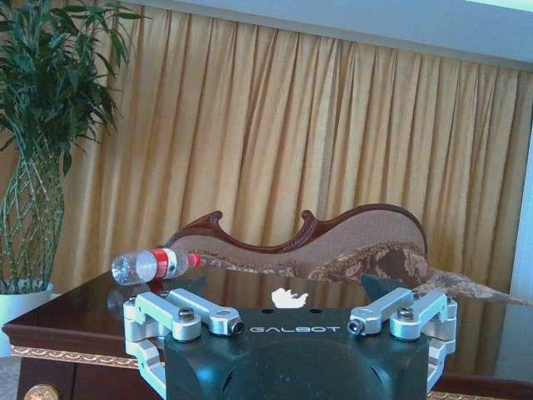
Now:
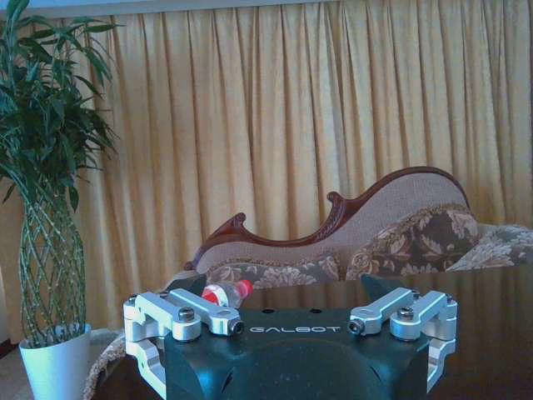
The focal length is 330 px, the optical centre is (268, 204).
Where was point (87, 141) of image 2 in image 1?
[92, 113]
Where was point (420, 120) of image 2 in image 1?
[403, 164]
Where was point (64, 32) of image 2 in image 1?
[95, 11]
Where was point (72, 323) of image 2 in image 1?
[35, 279]
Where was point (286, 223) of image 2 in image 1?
[259, 230]
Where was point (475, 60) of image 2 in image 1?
[462, 122]
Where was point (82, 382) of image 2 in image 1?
hidden
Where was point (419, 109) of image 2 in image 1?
[404, 154]
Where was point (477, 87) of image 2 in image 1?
[460, 147]
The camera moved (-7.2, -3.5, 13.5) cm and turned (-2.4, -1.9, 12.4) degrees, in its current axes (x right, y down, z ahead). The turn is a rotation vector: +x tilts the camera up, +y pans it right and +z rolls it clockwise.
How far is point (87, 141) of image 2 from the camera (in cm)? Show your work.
In image 1: (92, 113)
Lens distortion: small
Corrected for the turn = (92, 113) rotated by (2.4, 1.9, -12.4) degrees = (87, 138)
Parallax in y = 138 - 141 = -3 px, too small to triangulate
Estimated depth: about 205.0 cm
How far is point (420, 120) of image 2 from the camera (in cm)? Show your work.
In image 1: (403, 164)
Lens distortion: small
Corrected for the turn = (403, 164) rotated by (2.4, 1.9, -12.4) degrees = (403, 119)
Parallax in x = 403 - 420 = -17 px
Pixels from centre = 403 - 268 = 135 px
Depth = (focal length * move right - pixels from centre * move ahead) / parallax = (330 * (-7.2) - 135 * 13.5) / (-17) = (-2376 - 1822.5) / (-17) = -4198.5 / (-17) = 247.0 cm
